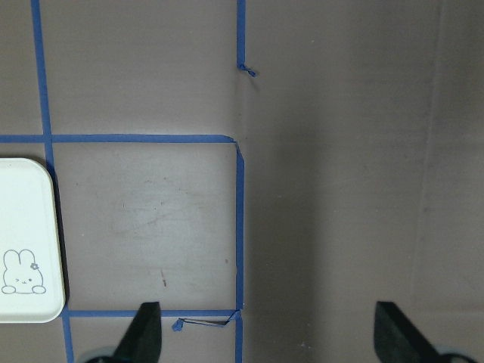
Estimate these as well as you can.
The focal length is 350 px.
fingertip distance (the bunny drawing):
443 millimetres
